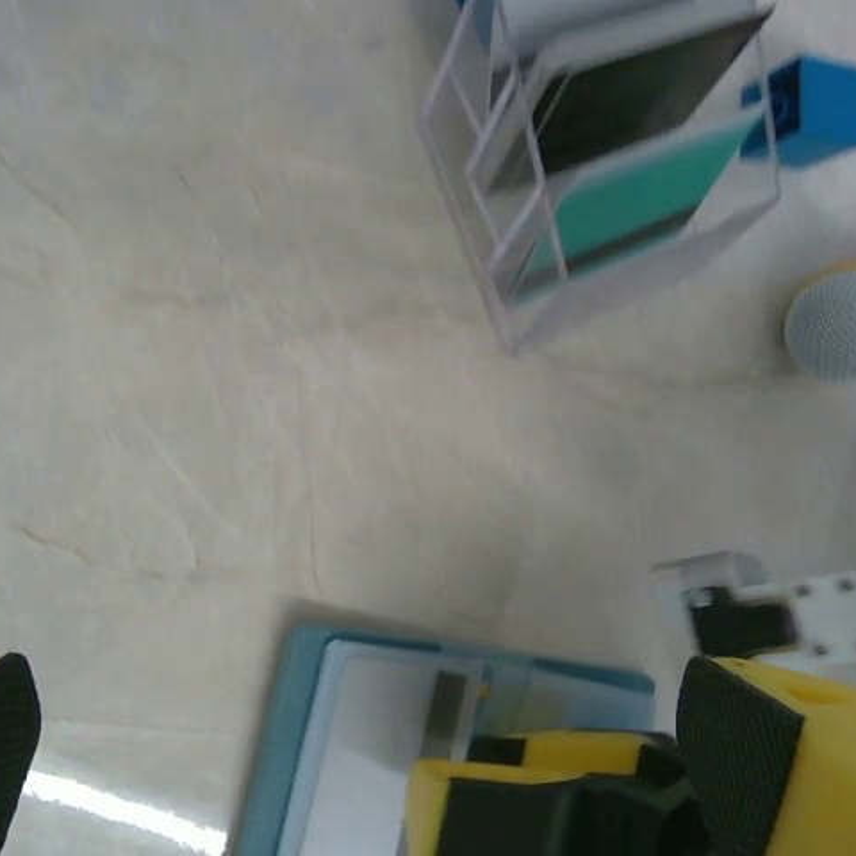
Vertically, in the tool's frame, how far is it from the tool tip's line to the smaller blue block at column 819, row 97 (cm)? 7.1 cm up.
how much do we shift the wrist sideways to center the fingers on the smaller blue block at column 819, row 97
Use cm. 18.8 cm right.
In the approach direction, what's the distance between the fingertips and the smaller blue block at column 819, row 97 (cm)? 24.0 cm.
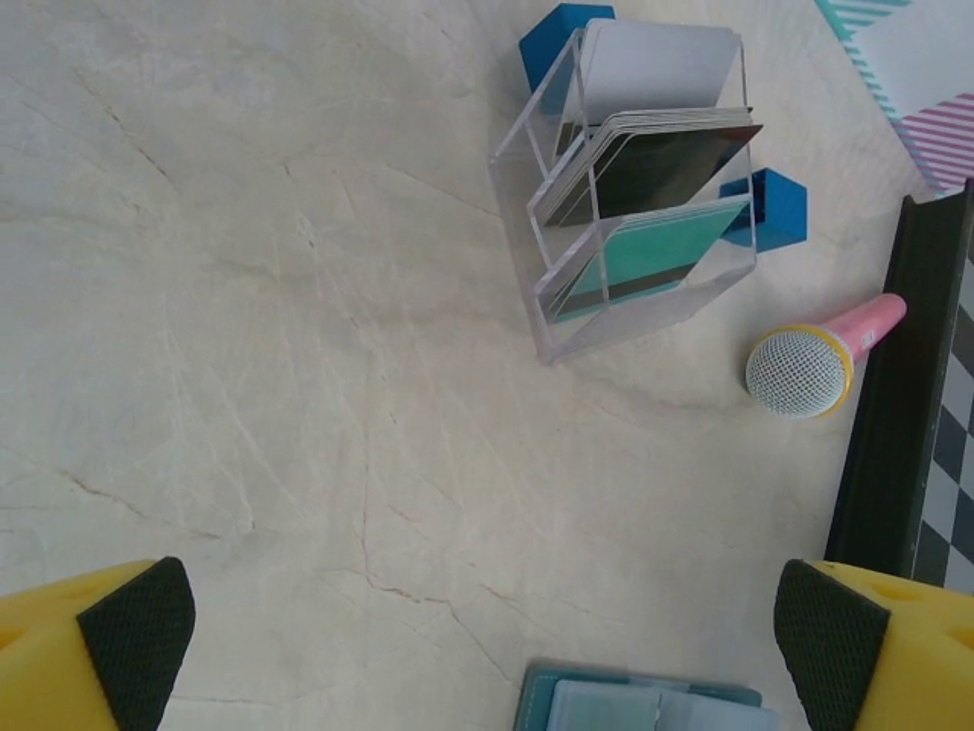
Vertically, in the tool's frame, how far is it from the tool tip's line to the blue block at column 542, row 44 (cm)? 8.5 cm up.
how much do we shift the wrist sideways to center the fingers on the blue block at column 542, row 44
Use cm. 2.8 cm right.
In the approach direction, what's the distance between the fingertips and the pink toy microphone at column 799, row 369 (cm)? 20.7 cm.
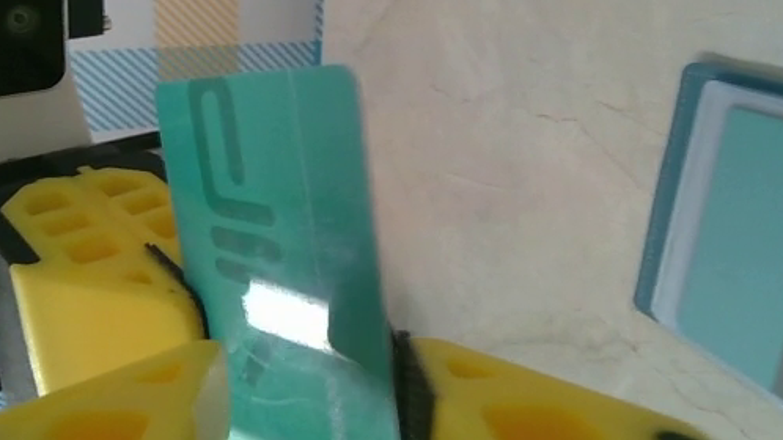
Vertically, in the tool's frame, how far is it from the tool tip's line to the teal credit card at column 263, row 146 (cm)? 3.2 cm up.
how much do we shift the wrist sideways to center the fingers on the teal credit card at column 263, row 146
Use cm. 0.7 cm left.
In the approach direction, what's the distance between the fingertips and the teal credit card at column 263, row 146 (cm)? 1.2 cm.
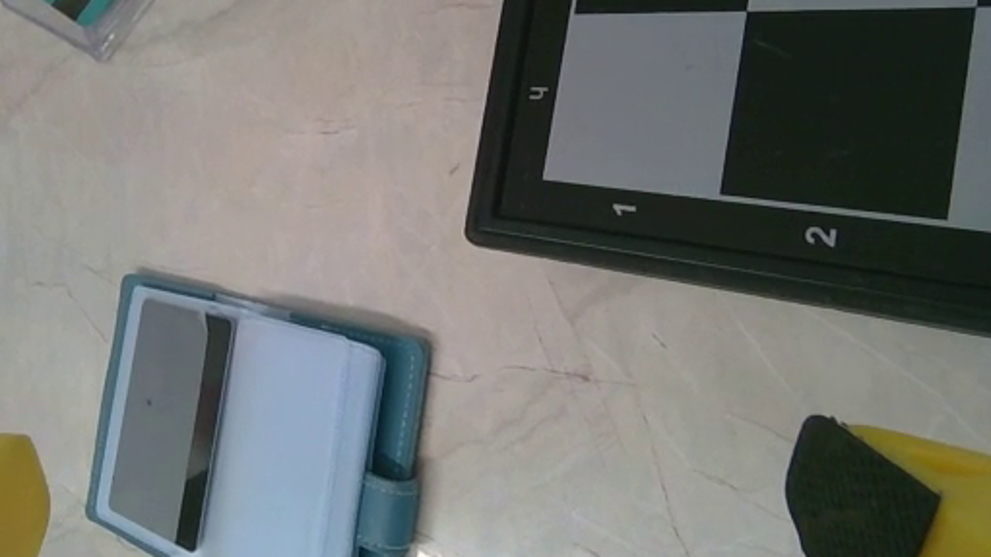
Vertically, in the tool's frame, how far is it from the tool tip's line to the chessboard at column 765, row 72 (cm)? 2.4 cm up.
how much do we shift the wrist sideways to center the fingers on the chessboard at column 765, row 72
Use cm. 7.1 cm right.
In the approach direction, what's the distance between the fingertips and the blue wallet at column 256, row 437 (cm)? 12.9 cm.
